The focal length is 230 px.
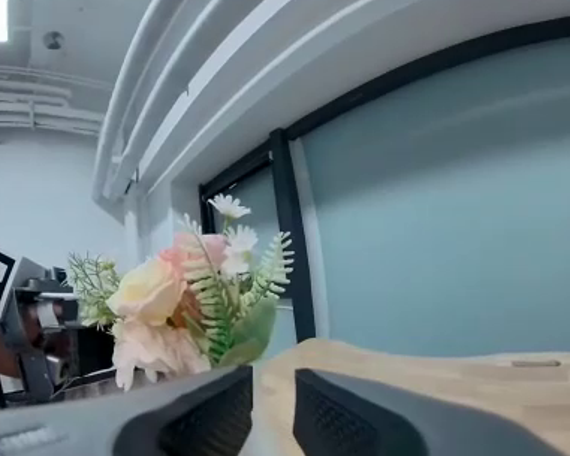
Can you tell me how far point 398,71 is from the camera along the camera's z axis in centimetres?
87.5

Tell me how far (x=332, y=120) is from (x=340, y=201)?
0.448m

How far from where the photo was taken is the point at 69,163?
1933mm

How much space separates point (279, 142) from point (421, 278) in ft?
3.358

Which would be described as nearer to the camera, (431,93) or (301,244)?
(431,93)

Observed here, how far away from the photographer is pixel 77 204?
6.430 ft

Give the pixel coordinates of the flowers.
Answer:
[183, 302]

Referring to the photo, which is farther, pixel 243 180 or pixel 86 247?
pixel 86 247

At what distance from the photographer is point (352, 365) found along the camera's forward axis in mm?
563

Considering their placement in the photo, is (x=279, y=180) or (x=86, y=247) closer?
(x=279, y=180)

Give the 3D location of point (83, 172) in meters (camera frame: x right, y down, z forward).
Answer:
(-2.312, -0.724, 2.051)

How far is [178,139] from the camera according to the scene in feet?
5.120

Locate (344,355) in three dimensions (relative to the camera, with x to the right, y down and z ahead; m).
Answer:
(0.199, 0.402, 0.643)

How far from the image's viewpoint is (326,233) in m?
1.198

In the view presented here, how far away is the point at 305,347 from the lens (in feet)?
2.433

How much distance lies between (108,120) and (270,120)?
3.375 feet

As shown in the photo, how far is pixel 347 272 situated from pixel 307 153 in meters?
0.704

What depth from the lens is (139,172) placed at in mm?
2042
